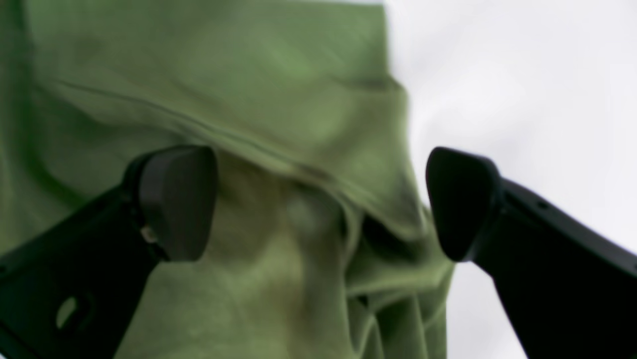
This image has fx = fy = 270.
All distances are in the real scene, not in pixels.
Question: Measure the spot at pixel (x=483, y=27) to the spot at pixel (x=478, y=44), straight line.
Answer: 1.1 cm.

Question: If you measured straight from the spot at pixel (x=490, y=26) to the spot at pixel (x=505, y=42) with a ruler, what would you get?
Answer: 1.5 cm.

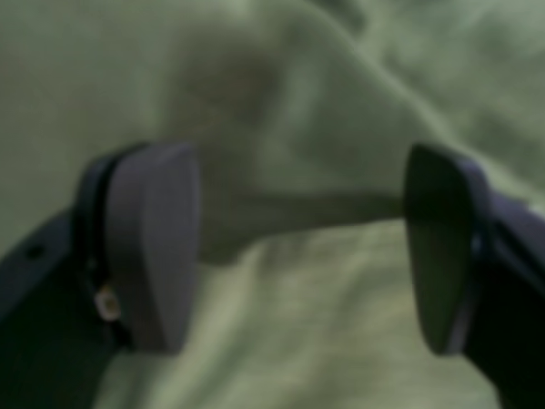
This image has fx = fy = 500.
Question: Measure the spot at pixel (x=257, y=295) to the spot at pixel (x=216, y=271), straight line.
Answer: 1.6 cm.

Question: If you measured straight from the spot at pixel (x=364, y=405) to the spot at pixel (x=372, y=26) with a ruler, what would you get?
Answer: 13.6 cm.

